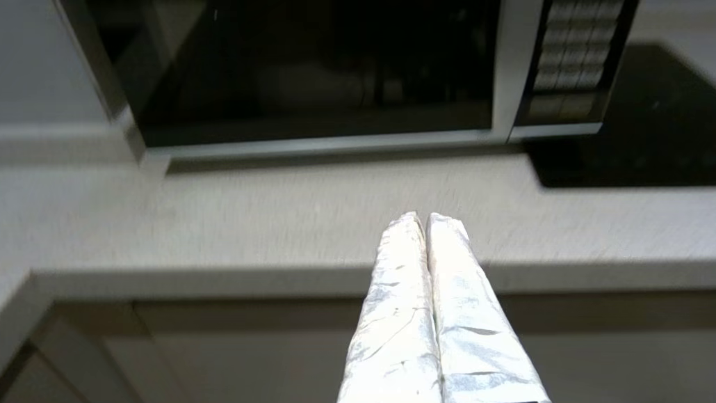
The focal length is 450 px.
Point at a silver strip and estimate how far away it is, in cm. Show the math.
Position in the image: (556, 129)
Endpoints: (511, 133), (601, 127)
Span in the image = sqrt((601 - 511)^2 + (133 - 127)^2) = 90 px
Physical span: about 9.6 cm
Distance from the camera = focal length * physical span / span in the image = 450 * 9.6 / 90 = 48.0 cm
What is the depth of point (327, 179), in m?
0.463
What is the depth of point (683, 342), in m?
0.429
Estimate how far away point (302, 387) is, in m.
0.506
